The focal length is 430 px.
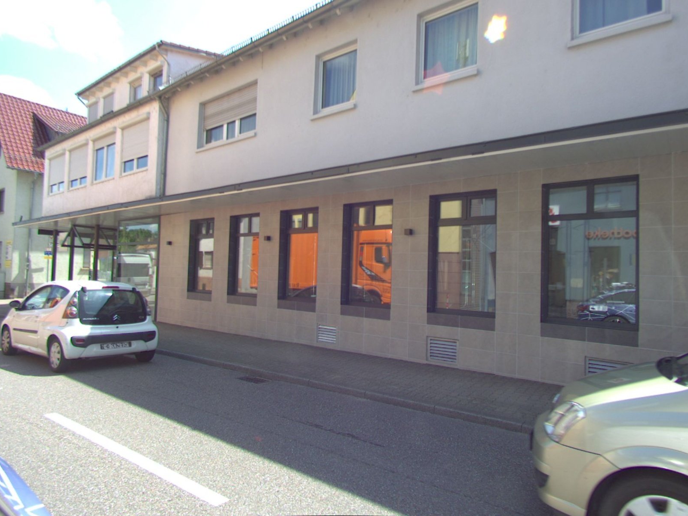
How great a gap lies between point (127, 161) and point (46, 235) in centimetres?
815

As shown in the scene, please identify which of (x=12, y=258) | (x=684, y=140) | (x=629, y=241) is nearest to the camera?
(x=684, y=140)

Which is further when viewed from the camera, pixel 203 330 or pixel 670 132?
pixel 203 330

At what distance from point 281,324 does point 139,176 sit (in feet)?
25.1

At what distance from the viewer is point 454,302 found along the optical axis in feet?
24.7

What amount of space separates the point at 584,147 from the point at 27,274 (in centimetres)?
2625

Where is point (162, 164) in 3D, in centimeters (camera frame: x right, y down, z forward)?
(-546, -276, 1288)

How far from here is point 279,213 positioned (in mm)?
9746

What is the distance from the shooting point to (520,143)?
5.34 m

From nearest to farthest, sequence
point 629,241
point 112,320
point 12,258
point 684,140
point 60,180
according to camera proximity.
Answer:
1. point 684,140
2. point 112,320
3. point 629,241
4. point 60,180
5. point 12,258

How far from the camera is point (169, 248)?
1270 cm

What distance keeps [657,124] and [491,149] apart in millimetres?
1726

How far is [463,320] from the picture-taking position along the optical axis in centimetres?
692

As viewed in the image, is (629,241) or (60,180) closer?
(629,241)

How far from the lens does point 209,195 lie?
30.7 ft

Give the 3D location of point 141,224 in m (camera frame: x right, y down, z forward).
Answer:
(-7.32, -1.19, 15.47)

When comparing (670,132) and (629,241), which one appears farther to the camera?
(629,241)

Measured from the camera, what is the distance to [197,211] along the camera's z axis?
38.8 feet

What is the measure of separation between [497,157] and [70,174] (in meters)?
17.3

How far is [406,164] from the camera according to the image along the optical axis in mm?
6316

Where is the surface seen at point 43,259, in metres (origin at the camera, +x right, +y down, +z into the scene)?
(-16.35, 0.09, 23.23)

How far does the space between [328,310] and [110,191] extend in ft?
34.2

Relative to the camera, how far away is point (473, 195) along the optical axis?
7091mm
